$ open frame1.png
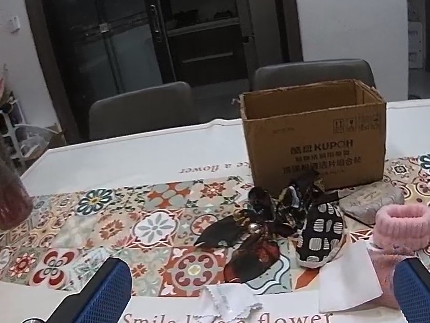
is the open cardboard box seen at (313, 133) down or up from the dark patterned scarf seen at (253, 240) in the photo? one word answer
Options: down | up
up
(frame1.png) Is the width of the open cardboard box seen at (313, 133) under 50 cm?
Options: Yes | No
Yes
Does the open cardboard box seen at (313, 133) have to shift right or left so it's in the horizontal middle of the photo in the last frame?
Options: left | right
left
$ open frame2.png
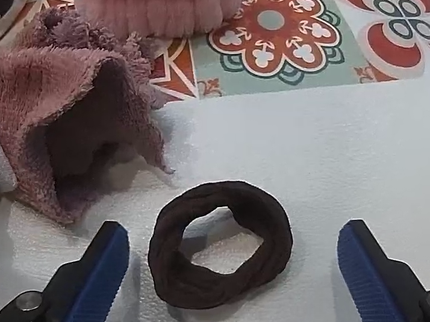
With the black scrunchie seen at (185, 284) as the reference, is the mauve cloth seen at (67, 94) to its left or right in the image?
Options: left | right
left
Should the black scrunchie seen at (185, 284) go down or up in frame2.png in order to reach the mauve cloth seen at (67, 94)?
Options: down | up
up
